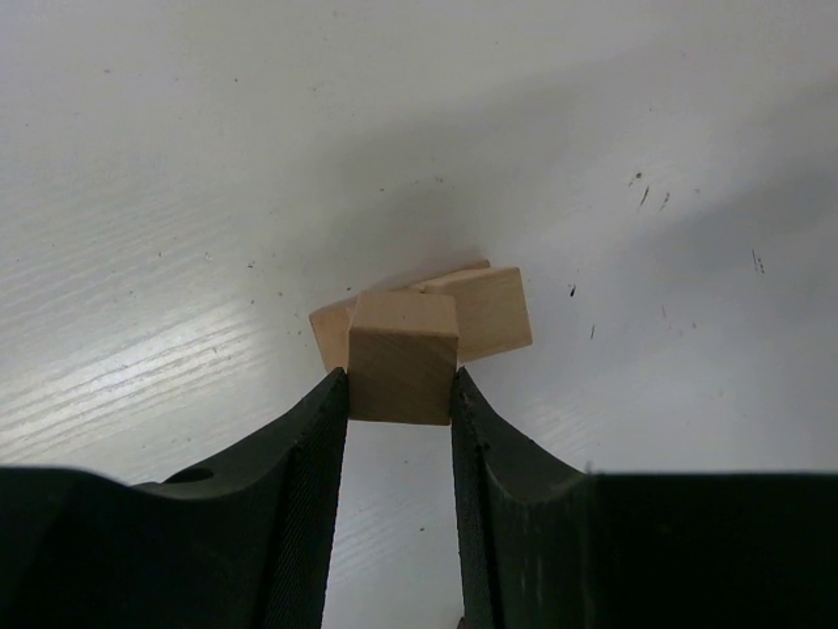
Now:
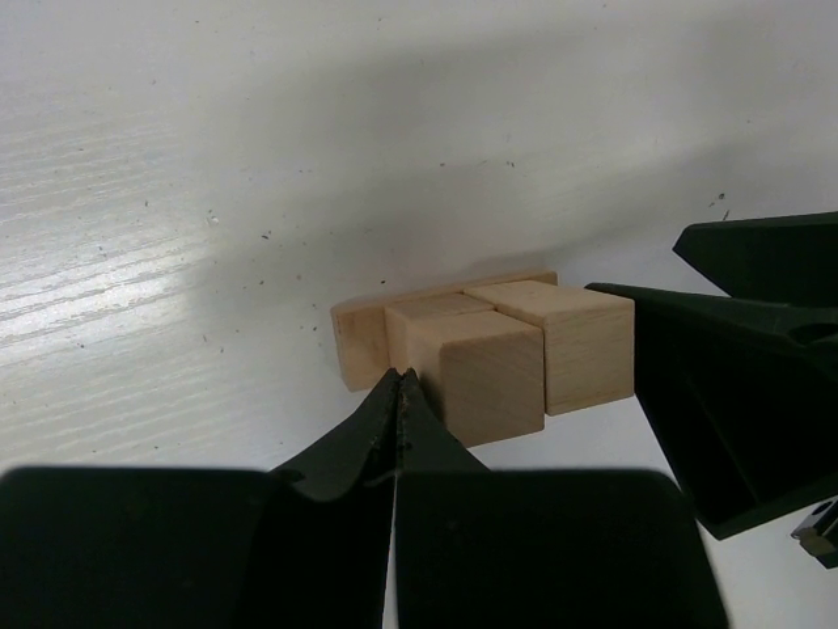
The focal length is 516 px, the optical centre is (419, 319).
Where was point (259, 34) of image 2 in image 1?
[225, 119]
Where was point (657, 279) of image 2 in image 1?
[591, 255]
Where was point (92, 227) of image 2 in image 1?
[123, 277]
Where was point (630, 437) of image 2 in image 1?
[594, 396]
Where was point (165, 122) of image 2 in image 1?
[166, 193]
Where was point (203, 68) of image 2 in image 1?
[188, 150]
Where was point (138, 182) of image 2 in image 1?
[152, 240]
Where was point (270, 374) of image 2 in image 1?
[269, 372]
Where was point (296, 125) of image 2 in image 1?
[262, 179]
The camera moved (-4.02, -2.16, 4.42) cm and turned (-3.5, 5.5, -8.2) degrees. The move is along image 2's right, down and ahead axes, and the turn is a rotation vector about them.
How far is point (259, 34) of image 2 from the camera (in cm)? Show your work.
Same point in image 1: (225, 119)
Lens distortion: small
With the camera's turn undone = (225, 119) rotated by (3.5, -5.5, 8.2) degrees = (195, 41)
Disparity in x = 195 - 259 = -64 px
Pixels from centre = 195 - 419 = -224 px
Depth = (focal length * move right - pixels from centre * move ahead) / disparity = (516 * (-4.02) - (-224) * 4.42) / (-64) = (-2074.32 - (-990.08)) / (-64) = -1084.24 / (-64) = 16.9 cm
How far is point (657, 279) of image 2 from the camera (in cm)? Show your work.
Same point in image 1: (591, 255)
Lens distortion: small
With the camera's turn undone = (591, 255) rotated by (3.5, -5.5, 8.2) degrees = (548, 246)
Disparity in x = 548 - 657 = -109 px
Pixels from centre = 548 - 419 = 129 px
Depth = (focal length * move right - pixels from centre * move ahead) / disparity = (516 * (-4.02) - 129 * 4.42) / (-109) = (-2074.32 - 570.18) / (-109) = -2644.5 / (-109) = 24.3 cm
